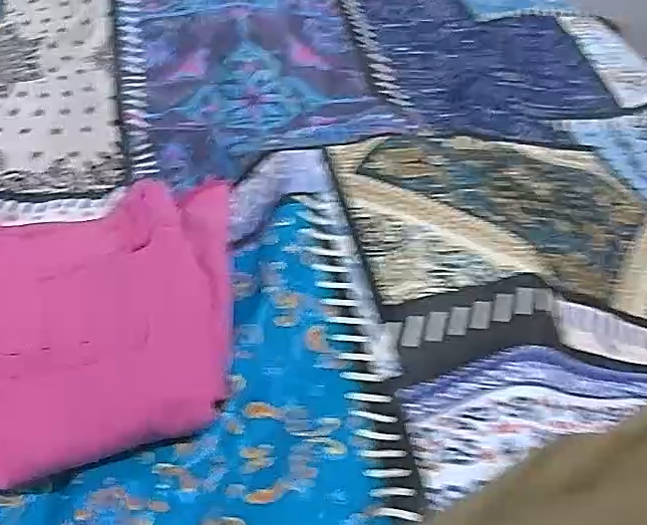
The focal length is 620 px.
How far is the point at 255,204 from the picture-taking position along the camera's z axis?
32.6 cm

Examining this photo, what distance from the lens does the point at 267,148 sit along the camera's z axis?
0.346m

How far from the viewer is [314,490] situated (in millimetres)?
201

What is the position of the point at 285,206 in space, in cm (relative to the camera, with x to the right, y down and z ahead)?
(-1.8, -2.8, 30.5)

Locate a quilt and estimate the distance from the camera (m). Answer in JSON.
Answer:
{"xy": [251, 91], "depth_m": 0.457}

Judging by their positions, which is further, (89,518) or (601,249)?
(601,249)

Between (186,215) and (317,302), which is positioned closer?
(317,302)

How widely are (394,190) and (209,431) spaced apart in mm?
152

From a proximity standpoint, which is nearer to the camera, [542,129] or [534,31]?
[542,129]

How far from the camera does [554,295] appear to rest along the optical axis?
10.69 inches

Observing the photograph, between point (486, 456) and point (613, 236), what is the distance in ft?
0.708

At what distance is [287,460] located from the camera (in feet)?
0.705

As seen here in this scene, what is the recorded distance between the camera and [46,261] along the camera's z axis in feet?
1.059

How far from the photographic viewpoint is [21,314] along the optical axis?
11.49 inches

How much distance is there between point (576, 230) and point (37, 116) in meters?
0.364

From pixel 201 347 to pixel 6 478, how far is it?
0.111m

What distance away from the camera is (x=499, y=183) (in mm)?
328

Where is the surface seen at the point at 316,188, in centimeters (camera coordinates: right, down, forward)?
(-0.3, -3.8, 31.6)
